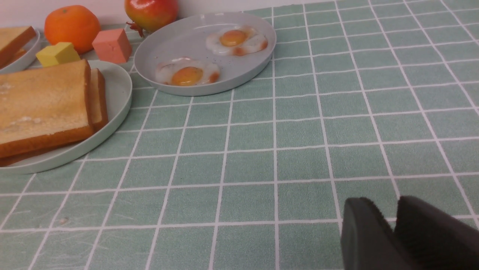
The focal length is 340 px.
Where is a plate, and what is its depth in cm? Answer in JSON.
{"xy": [175, 42], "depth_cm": 49.7}
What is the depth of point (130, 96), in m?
0.39
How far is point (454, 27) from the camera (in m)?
0.43
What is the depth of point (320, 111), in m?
0.35
